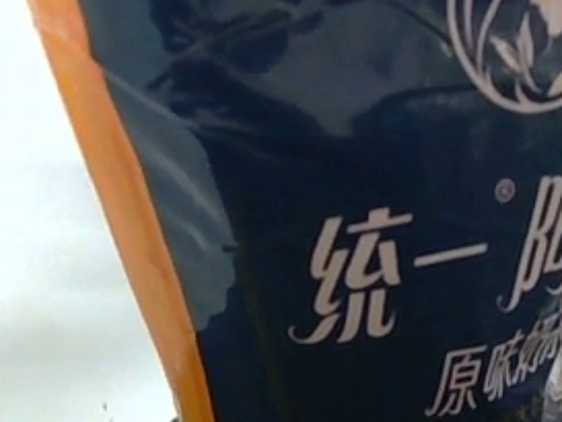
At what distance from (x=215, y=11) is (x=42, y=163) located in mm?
480

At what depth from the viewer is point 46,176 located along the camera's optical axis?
51.5cm

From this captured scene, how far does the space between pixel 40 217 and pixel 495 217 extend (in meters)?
0.452

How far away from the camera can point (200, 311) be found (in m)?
0.075

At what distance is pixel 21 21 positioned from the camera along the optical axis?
23.58 inches

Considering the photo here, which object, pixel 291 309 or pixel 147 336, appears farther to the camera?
pixel 147 336

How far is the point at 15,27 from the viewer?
59.3 centimetres

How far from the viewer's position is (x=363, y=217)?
0.068 meters

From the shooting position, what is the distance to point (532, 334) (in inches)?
3.11

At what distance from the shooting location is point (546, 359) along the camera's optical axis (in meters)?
0.083

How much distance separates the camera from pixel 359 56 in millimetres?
62

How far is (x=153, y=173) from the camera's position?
2.69 inches

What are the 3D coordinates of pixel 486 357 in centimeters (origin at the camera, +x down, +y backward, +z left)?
(1.5, -7.8, -2.1)

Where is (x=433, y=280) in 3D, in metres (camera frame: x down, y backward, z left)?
(0.006, -0.072, -0.014)

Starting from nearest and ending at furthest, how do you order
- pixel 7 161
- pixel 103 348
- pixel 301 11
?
pixel 301 11
pixel 103 348
pixel 7 161

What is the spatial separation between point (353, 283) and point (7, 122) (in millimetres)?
500

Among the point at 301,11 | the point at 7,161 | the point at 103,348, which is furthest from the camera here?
the point at 7,161

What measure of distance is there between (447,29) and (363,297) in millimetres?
25

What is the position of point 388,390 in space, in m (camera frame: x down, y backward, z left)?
(0.018, -0.077, -0.010)

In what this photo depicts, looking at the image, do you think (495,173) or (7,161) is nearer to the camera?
(495,173)
